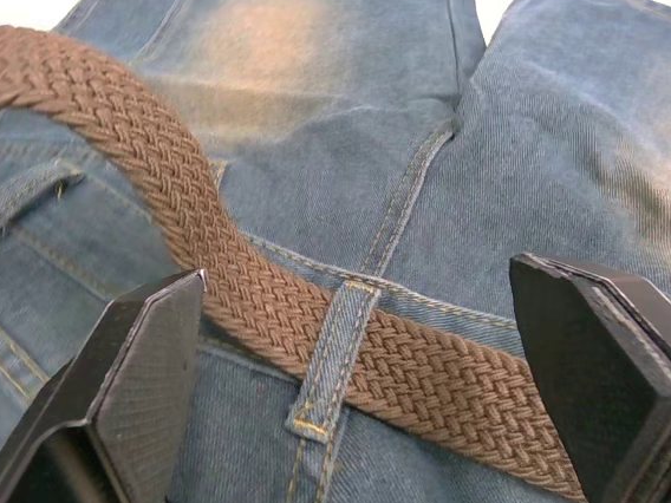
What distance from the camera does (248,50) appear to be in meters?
0.283

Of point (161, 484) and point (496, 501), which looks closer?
point (161, 484)

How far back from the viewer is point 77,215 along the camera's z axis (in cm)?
20.7

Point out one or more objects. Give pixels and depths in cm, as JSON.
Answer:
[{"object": "braided belt", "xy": [167, 181], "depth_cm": 12.0}]

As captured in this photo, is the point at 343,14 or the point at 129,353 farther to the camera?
the point at 343,14

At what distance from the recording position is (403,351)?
0.149 meters

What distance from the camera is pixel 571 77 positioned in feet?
0.819

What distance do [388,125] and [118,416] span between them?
0.648 feet

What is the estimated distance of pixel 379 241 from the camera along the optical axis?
0.193 meters

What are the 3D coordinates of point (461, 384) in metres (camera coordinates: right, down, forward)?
(0.038, 0.040, 0.139)

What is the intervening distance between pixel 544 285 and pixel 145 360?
0.231 feet

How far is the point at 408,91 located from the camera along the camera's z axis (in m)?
0.246

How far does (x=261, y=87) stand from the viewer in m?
0.261

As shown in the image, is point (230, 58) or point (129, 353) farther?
point (230, 58)

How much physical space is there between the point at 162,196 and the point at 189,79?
0.174m

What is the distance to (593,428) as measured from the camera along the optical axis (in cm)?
7.0

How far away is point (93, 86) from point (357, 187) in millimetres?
122

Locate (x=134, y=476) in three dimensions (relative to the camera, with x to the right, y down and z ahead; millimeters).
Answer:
(-28, 32, 63)
